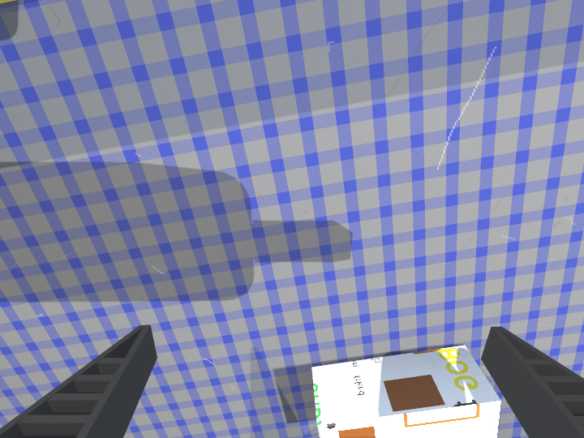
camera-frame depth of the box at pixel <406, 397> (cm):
16.1
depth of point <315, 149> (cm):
13.8
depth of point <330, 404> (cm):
16.4
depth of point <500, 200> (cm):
14.9
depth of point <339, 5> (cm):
11.8
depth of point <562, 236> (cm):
15.7
